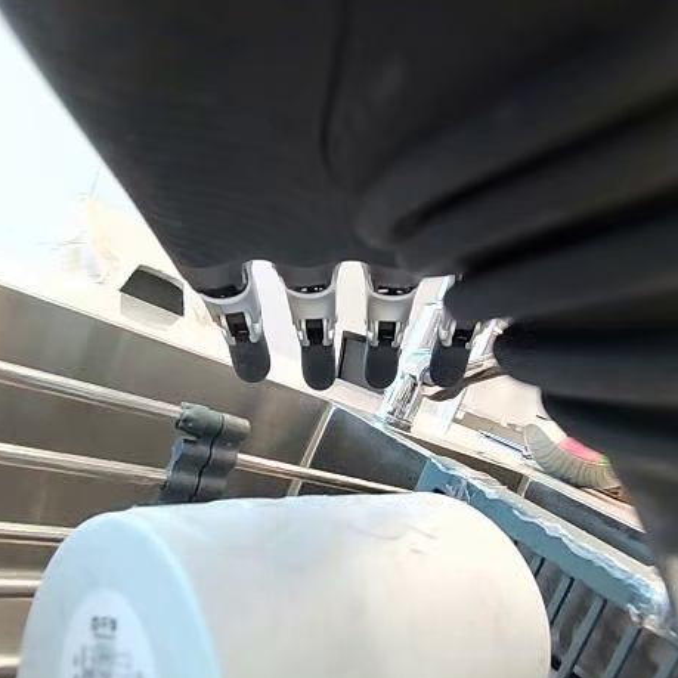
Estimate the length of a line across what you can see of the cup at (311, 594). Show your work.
Actual span ≈ 15.0 cm
Edge pixels: (36, 594), (539, 594)
Span in pixels = 539 − 36 = 503 px
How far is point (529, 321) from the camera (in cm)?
7.2
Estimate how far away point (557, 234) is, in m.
0.062
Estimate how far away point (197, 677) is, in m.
0.080
